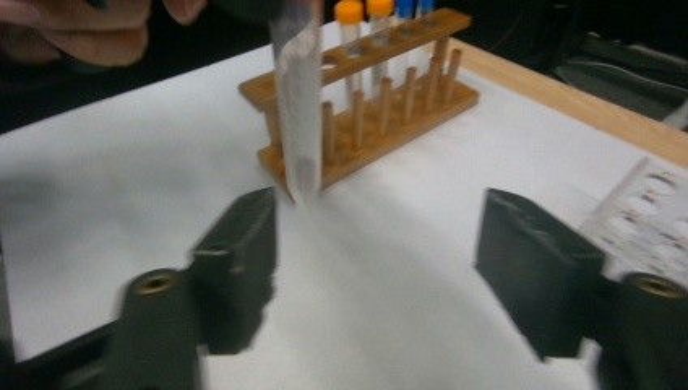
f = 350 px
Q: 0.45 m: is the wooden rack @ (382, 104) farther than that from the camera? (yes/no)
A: no
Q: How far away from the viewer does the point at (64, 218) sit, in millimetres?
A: The range from the camera to the point at (64, 218) is 299 mm.
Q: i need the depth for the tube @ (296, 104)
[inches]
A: In camera coordinates, the tube @ (296, 104) has a depth of 5.0 in.
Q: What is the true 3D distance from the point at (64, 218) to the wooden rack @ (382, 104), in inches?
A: The Euclidean distance from the point at (64, 218) to the wooden rack @ (382, 104) measures 11.4 in.
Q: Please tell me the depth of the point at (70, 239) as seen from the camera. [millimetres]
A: Measured from the camera, the point at (70, 239) is 283 mm away.
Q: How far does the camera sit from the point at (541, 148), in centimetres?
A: The distance between the lens and the point at (541, 148) is 34.2 cm.
